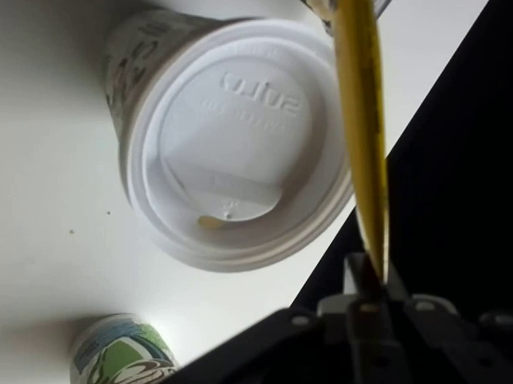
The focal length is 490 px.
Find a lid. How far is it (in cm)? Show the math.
Position in the image: (237, 184)
Edge pixels: (218, 29), (248, 269)
Size in the image = sqrt((248 - 218)^2 + (269 - 29)^2) = 242 px
True size: about 8.8 cm
Depth = focal length * true size / size in the image = 490 * 8.8 / 242 = 17.8 cm
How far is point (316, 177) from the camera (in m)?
0.198
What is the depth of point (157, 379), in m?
0.272
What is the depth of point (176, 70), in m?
0.146
